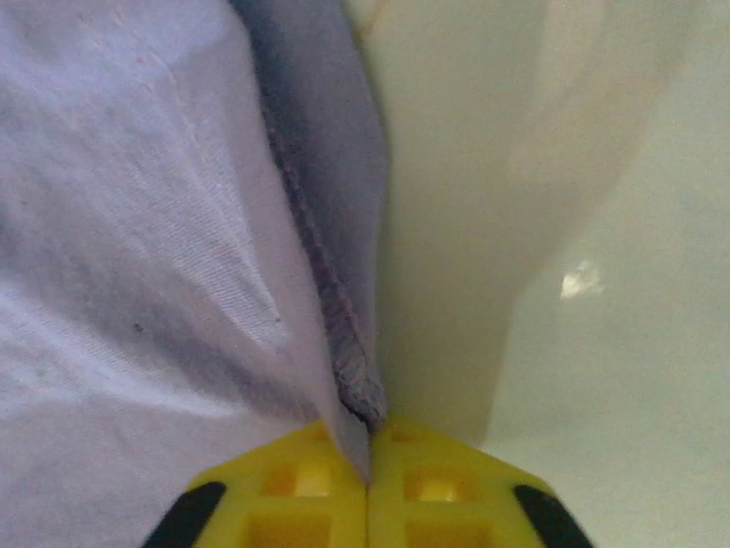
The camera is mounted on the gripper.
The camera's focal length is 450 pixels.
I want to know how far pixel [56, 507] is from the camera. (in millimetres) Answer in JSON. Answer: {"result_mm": 114}
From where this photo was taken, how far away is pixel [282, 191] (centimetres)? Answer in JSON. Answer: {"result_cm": 7.4}
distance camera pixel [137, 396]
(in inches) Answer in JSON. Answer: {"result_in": 3.8}
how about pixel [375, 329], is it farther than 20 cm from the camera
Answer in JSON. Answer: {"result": false}
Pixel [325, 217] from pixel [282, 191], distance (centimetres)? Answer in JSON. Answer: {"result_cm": 0.8}
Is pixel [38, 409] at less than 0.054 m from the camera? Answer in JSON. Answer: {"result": false}
